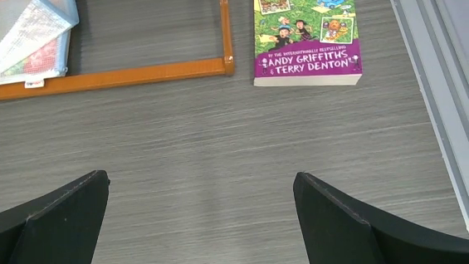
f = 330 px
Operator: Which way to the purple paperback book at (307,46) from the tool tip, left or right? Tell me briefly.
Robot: Easy: right.
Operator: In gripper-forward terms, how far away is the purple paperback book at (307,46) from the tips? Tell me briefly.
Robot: About 27.0cm along the axis.
